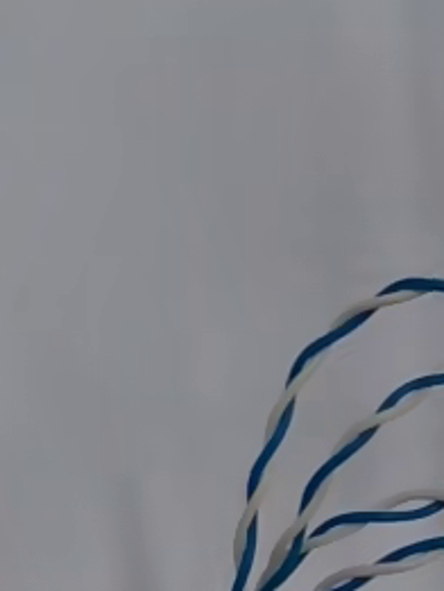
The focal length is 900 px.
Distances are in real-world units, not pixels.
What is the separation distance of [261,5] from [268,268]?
39mm

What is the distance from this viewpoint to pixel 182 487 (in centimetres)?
13.9

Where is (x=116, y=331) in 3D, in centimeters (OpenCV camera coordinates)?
(-1.6, 0.6, 13.6)

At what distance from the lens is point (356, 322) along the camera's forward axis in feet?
0.450

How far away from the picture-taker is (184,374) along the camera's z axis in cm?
13.7

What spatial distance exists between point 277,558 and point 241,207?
5.5 cm

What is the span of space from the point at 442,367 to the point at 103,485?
0.056 meters

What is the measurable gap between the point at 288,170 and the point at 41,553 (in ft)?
0.231

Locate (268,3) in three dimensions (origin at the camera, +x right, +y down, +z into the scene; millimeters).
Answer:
(7, -43, 132)

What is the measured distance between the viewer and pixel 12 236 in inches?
5.28

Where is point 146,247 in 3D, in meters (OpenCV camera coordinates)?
(-0.011, -0.007, 0.135)

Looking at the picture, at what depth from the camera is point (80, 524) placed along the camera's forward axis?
0.139 metres

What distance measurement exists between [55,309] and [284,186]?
39 mm

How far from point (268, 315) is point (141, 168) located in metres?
0.029

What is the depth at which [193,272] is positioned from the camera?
0.136 metres

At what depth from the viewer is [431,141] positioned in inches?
5.31

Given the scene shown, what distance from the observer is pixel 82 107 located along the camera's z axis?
13.3 cm

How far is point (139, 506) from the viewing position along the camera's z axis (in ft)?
0.455
